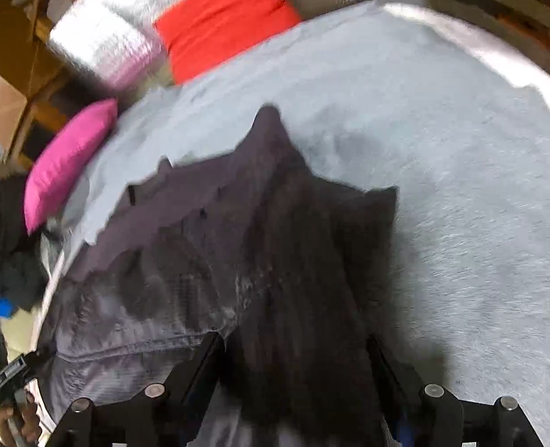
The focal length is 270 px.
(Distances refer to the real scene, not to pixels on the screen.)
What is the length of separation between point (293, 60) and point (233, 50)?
315mm

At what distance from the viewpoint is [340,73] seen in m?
0.281

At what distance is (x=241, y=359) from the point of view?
107 mm

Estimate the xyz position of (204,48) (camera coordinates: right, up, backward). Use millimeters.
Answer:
(-195, 482, -619)

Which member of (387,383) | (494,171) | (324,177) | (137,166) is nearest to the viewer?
(387,383)

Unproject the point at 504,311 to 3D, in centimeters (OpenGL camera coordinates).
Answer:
(11.9, -4.1, -9.9)

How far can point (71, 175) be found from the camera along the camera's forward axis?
57.5 cm

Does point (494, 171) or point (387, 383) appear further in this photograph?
point (494, 171)

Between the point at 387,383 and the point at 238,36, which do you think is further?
the point at 238,36

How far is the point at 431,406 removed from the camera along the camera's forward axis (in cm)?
5.5

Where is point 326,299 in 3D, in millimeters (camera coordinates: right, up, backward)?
(22, -32, -112)

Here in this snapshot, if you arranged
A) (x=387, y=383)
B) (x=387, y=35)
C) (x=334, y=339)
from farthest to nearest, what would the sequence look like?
(x=387, y=35)
(x=334, y=339)
(x=387, y=383)

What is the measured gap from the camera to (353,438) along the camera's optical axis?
73mm

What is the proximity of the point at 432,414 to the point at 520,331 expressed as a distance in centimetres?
8.8

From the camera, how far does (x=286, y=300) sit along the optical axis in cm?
11.4

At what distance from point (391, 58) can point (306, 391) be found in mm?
325

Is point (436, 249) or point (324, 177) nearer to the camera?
point (436, 249)

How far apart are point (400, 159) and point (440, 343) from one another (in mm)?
131

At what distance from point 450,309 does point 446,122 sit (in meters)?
0.142

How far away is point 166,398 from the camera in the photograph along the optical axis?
0.066 m

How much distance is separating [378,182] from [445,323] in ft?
0.355

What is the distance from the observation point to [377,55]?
26.7 centimetres

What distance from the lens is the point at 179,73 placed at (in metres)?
0.668
